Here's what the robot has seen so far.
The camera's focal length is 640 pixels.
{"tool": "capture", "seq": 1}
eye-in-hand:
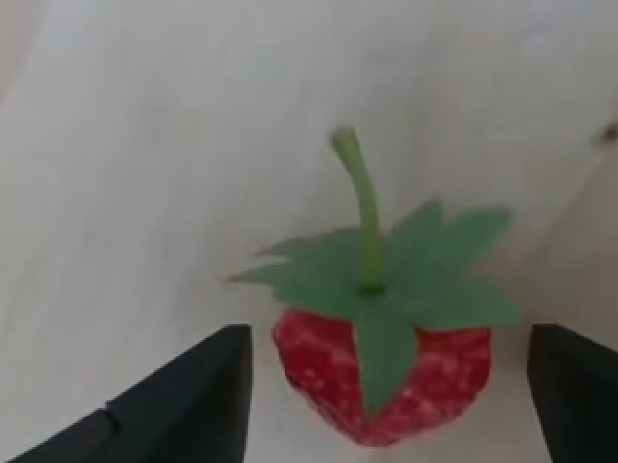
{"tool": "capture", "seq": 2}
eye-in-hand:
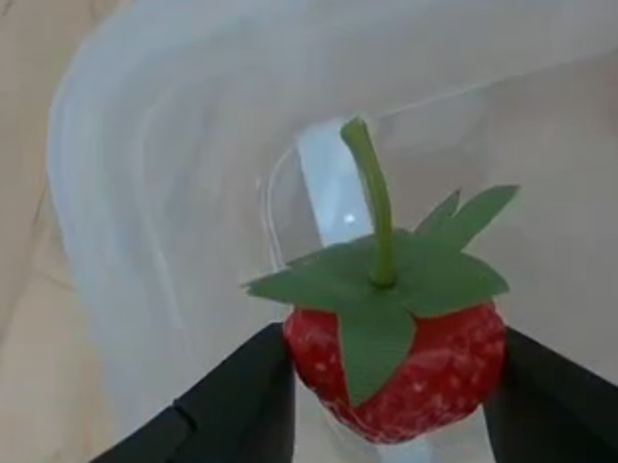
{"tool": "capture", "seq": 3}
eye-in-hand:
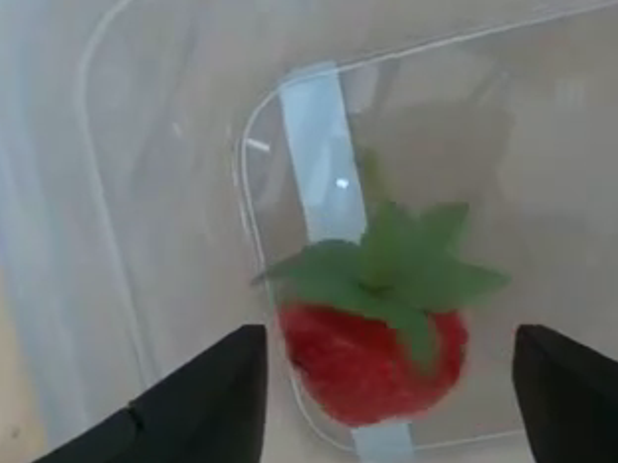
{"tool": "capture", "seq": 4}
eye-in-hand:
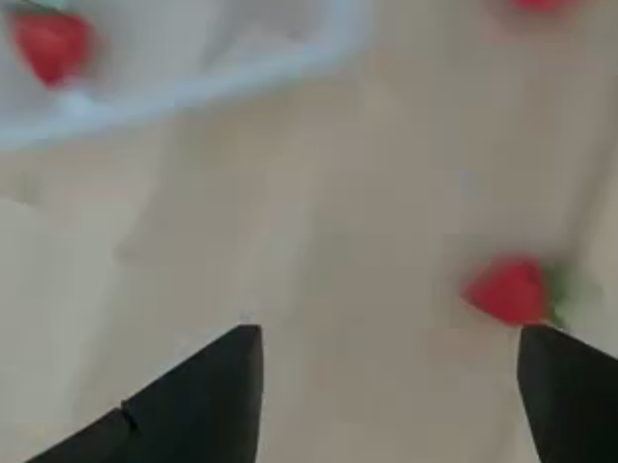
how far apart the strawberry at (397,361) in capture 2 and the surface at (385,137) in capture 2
Straight line: 6.9 cm.
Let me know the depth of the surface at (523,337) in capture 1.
Estimated at 10.9 cm.
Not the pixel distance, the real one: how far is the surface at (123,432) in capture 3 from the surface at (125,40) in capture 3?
It comes to 8.7 cm.
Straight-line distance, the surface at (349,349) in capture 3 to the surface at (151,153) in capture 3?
It's about 5.7 cm.
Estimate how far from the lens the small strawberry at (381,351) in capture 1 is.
Somewhere near 9.9 cm.
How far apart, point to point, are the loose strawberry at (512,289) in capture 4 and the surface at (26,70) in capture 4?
Looks like 24.3 cm.
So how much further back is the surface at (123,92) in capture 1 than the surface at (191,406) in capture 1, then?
The surface at (123,92) in capture 1 is 4.0 cm farther back.
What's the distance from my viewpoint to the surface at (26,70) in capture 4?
The depth is 30.2 cm.
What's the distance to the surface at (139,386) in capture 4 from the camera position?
Somewhere near 29.3 cm.
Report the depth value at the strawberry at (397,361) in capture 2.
8.8 cm, roughly.
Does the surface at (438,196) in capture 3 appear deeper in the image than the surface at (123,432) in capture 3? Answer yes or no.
yes
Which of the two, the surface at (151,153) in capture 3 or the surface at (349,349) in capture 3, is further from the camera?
The surface at (151,153) in capture 3 lies farther out.
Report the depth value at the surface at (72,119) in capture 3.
Maybe 13.3 cm.
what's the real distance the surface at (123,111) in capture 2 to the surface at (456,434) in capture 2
I'd say 10.8 cm.
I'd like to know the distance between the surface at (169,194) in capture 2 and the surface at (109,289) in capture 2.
Close to 2.7 cm.
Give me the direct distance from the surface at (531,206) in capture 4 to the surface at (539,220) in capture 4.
Around 0.7 cm.
